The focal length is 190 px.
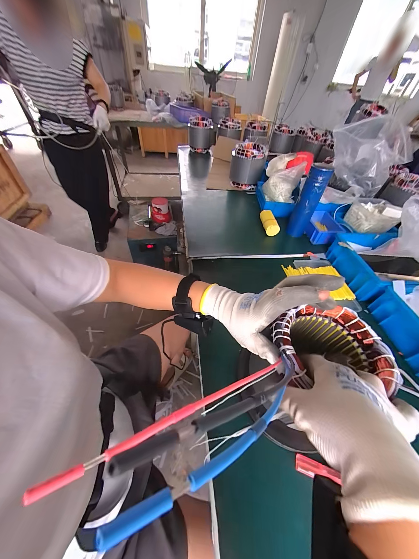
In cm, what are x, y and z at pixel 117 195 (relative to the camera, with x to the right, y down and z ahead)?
(-93.0, -84.9, 192.0)

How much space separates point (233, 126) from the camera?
1234 millimetres

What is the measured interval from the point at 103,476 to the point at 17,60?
5.641 feet

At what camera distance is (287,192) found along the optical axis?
763 mm

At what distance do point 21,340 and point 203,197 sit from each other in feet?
2.607

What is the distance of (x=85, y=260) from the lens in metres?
0.295

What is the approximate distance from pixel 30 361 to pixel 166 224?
121.5cm

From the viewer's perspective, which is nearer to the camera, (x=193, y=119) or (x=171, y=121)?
(x=193, y=119)

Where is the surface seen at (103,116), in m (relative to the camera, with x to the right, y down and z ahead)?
(-0.620, -0.951, 1.112)

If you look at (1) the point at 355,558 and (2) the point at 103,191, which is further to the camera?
(2) the point at 103,191

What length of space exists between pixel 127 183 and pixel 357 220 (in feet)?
8.116

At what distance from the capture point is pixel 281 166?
2.748ft

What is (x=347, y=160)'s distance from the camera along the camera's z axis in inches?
26.98

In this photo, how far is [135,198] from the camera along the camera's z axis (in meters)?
1.911

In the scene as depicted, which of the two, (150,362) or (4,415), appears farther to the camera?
(150,362)

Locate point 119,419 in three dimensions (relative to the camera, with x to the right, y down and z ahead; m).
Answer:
(-0.171, 0.268, 0.363)

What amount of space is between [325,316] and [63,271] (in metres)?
0.384

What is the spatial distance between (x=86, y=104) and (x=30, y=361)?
1.509 meters

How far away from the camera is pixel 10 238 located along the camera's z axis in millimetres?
215

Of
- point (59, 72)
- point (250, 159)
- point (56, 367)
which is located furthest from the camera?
point (59, 72)

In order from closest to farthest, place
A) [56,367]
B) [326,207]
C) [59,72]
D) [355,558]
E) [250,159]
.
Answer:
[355,558]
[56,367]
[326,207]
[250,159]
[59,72]

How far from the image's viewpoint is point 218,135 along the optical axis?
125.5 centimetres

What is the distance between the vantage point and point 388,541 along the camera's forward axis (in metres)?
0.096
